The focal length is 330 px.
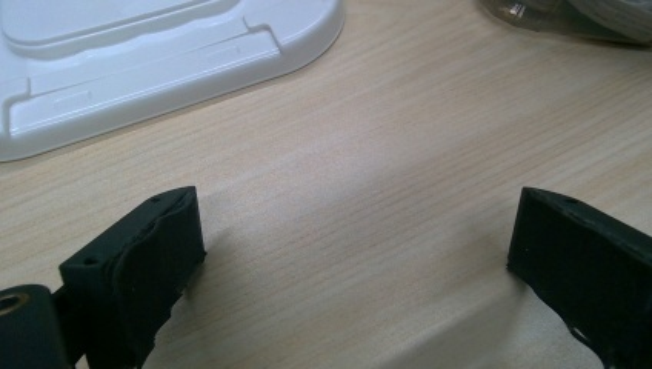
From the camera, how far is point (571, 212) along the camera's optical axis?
0.070 m

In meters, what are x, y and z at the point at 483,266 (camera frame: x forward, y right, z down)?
(0.098, 0.047, 0.024)

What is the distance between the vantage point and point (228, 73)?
0.398ft

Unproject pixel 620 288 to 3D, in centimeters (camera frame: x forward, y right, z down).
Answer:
(6.1, 5.4, 1.9)

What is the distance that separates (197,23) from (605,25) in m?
0.161

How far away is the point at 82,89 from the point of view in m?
0.116

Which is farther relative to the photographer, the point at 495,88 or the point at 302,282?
the point at 495,88

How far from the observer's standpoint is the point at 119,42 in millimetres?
129

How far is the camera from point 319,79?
0.130m

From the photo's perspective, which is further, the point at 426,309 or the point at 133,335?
the point at 426,309

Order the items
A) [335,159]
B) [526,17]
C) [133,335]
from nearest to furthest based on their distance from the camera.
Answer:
[133,335], [335,159], [526,17]

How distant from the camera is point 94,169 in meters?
0.113

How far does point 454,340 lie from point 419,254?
25 mm

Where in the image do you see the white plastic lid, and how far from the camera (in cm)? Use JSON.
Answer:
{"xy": [154, 60], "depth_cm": 12.3}

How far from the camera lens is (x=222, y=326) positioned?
92mm

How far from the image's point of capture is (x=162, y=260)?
0.072m

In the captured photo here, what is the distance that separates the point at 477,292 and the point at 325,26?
4.28 inches

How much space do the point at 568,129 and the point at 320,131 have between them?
0.293 feet
